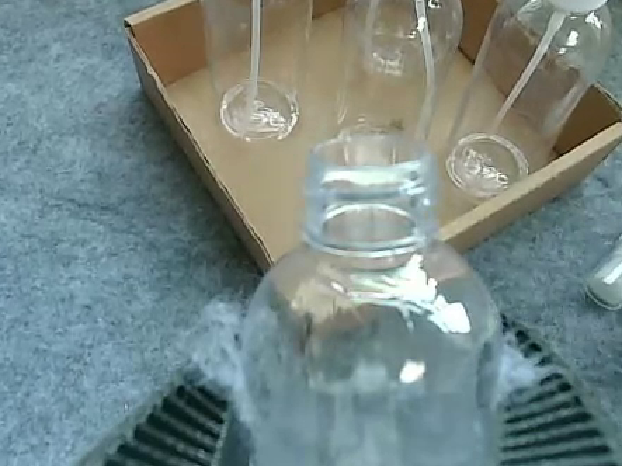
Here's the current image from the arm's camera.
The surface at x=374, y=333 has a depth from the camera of 10.7 centimeters.
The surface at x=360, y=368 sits 10.6 centimeters from the camera.
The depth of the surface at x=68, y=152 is 28.8 centimeters.
